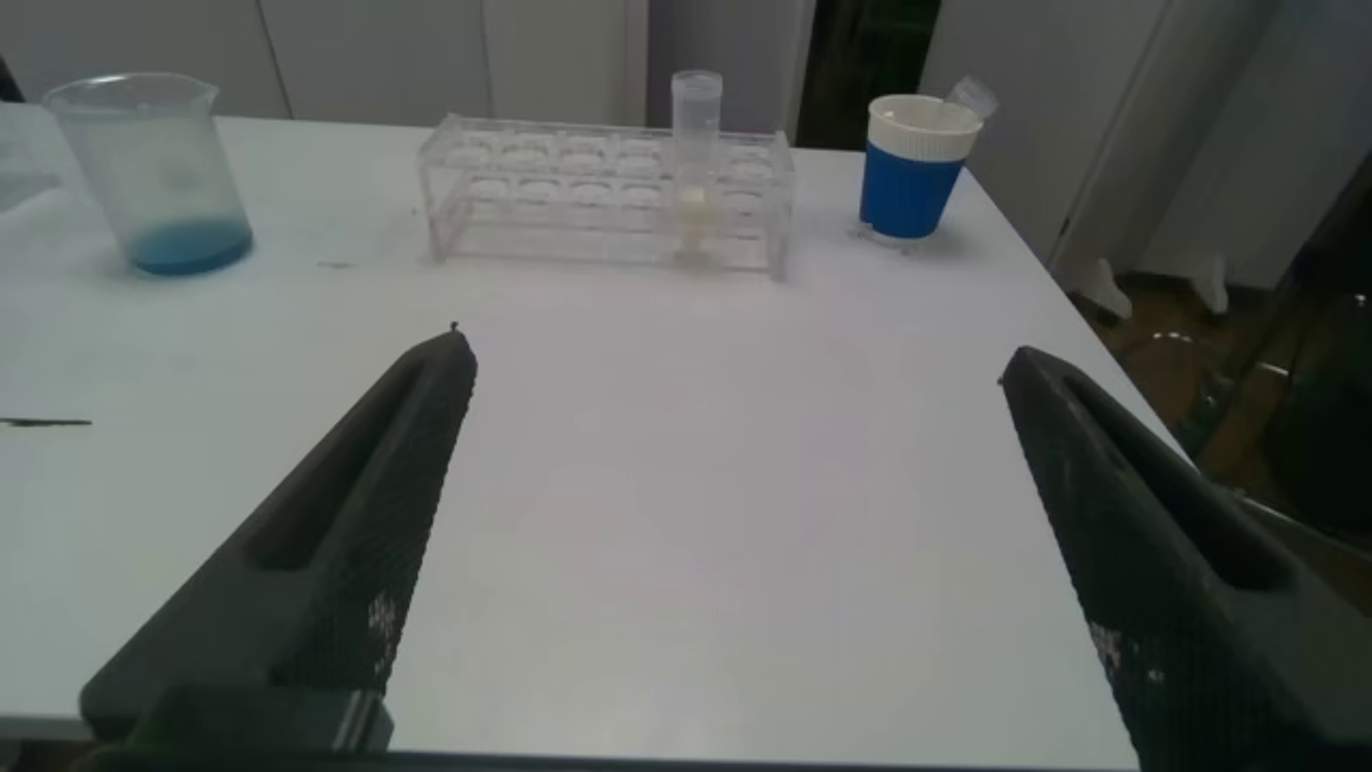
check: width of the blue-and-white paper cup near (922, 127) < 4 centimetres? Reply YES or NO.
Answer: NO
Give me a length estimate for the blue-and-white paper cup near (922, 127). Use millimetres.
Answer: ~100 millimetres
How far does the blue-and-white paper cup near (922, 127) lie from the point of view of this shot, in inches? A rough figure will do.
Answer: ~20 inches
